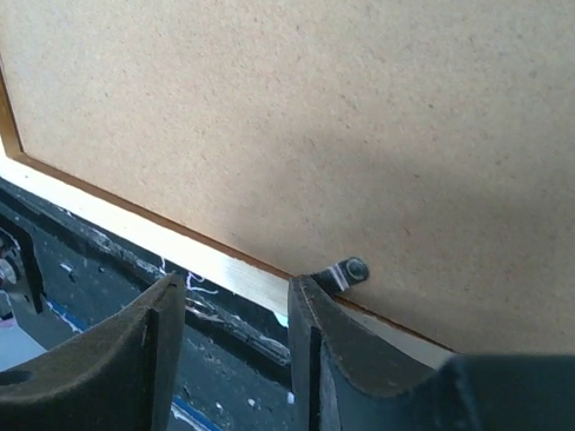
What is the depth value of the backing at 349,80 in millimetres? A rough figure will do.
=> Its depth is about 121 mm.
What is the depth value of the spot at 482,26 in millimetres? A rough figure will do.
=> Depth: 98 mm.
Estimate how far from the lens the spot at 361,217 is. Give it in millimetres. A rough figure will do.
=> Somewhere near 134 mm.
Distance between the backing at 349,80 and the spot at 482,26 please
Give it in millimetres. A rough figure will do.
=> I'd say 32 mm.
What's the range from the camera to the spot at 496,100 in millimetres? A rough figure will do.
=> It's roughly 102 mm from the lens.
Which object, the spot at 250,156 or the spot at 84,365, has more distance to the camera?
=> I think the spot at 250,156.
Estimate the distance from the camera to the spot at 149,337. Give it in millimetres. A rough figure will do.
=> 103 mm.
What's the distance to the spot at 225,6 from the camera position in millimetres? A rough figure will do.
=> About 136 mm.
